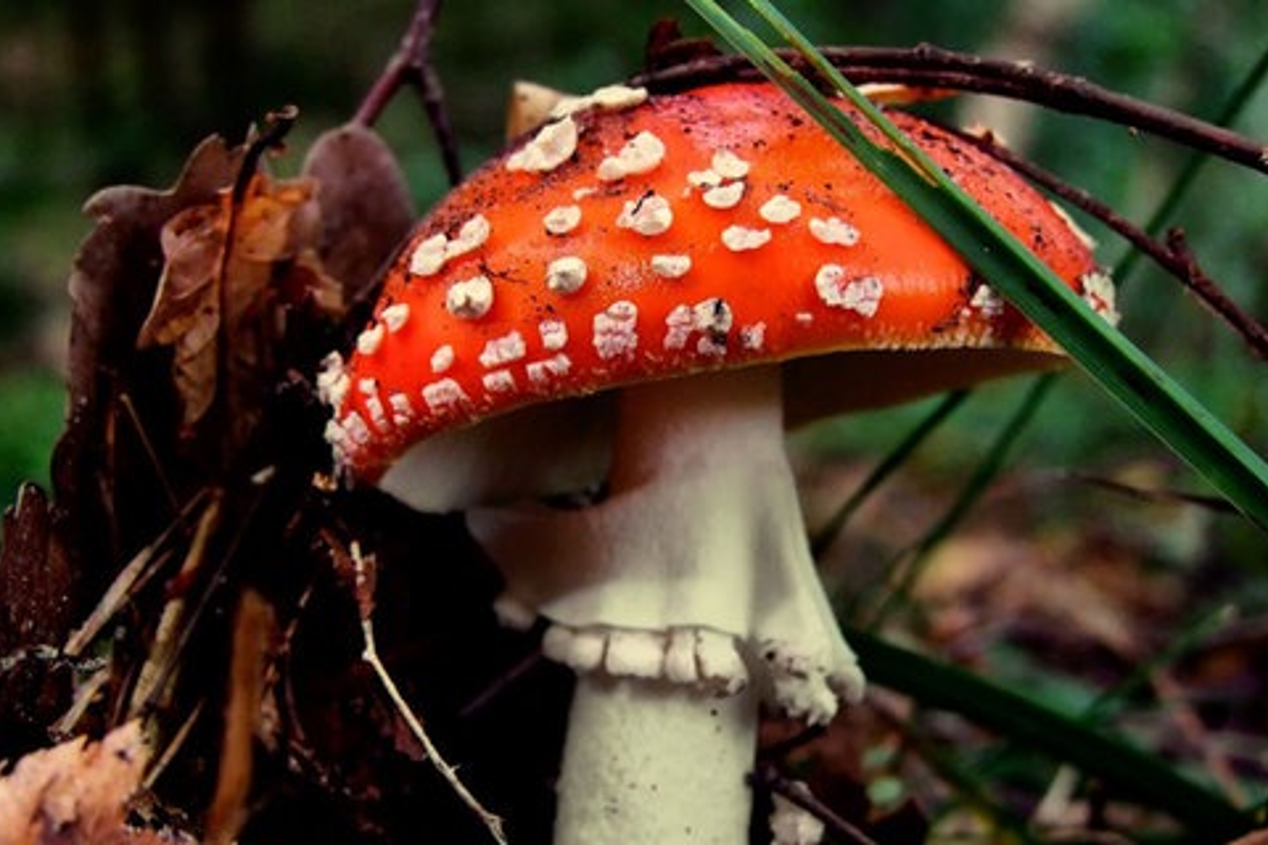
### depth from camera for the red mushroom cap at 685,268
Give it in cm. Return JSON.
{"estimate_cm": 27.1}

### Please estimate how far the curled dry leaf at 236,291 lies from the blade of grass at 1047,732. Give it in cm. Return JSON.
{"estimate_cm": 12.8}

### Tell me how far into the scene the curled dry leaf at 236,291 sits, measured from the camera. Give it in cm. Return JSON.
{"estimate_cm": 31.5}

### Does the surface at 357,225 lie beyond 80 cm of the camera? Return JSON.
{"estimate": false}

